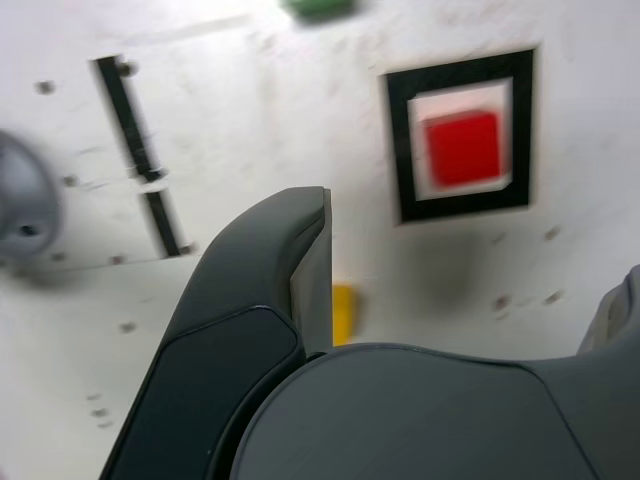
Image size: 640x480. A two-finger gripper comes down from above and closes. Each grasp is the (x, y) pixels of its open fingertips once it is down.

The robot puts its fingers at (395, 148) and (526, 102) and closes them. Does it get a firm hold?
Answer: Yes

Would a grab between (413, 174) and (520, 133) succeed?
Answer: Yes

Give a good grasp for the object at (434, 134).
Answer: [[410, 157], [518, 125]]

